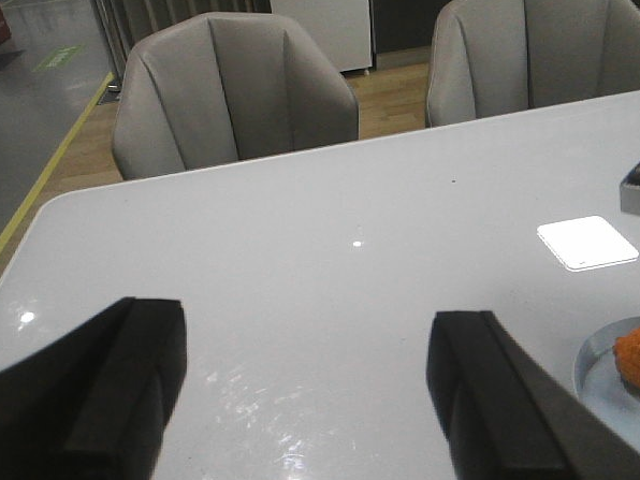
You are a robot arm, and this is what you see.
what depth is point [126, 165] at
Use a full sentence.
Measured from the camera, point [126, 165] is 98.8 centimeters away.
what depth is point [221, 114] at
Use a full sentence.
Measured from the camera, point [221, 114] is 110.7 centimeters away.
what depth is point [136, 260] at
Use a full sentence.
Measured from the camera, point [136, 260] is 68.3 centimeters away.
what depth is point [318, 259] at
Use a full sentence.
Measured from the camera, point [318, 259] is 63.9 centimeters away.
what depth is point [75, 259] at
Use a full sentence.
Measured from the camera, point [75, 259] is 70.2 centimeters away.
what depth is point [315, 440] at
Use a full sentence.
Measured from the camera, point [315, 440] is 44.5 centimeters away.
